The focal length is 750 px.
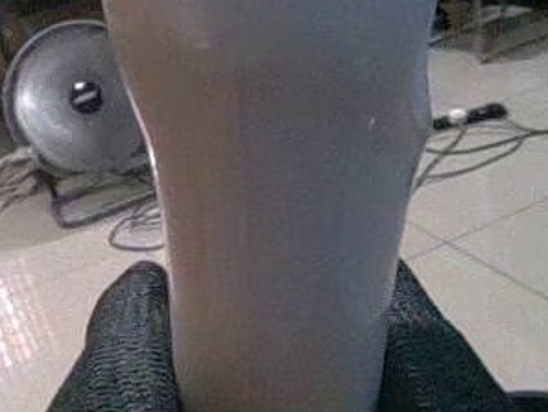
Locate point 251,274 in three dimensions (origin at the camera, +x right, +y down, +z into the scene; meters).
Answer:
(-0.002, 0.006, 0.060)

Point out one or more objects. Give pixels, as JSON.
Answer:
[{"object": "upright broom handle", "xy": [272, 174]}]

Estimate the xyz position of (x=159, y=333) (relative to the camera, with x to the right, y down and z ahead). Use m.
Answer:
(-0.011, 0.012, 0.071)

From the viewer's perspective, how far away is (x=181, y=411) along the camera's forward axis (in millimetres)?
64

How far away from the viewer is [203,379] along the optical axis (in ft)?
0.210

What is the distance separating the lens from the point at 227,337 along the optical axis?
0.062 m

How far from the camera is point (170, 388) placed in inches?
2.51

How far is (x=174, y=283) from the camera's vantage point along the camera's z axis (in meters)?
0.065

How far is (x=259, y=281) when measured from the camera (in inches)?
2.34

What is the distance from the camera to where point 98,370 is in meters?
0.065

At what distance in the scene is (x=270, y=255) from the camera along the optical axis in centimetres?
5.9
